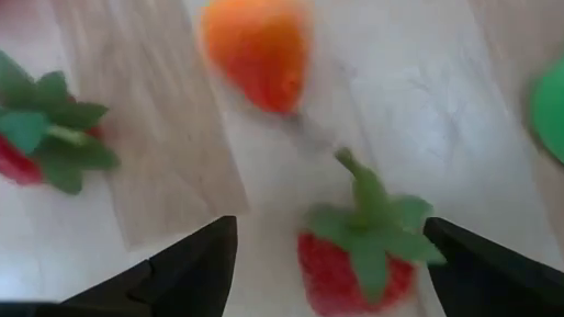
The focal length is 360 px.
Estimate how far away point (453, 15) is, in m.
0.111
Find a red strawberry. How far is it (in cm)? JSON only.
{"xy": [335, 295], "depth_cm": 9.3}
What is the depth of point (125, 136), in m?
0.122
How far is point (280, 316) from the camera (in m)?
0.116
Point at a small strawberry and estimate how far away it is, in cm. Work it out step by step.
Location: (30, 128)
Endpoints: (1, 173), (67, 88)
Span in the image = √((67 - 1)² + (173 - 88)²) = 108 px
Physical span ≈ 3.1 cm
Distance = focal length × physical span / span in the image = 360 × 3.1 / 108 = 10.3 cm
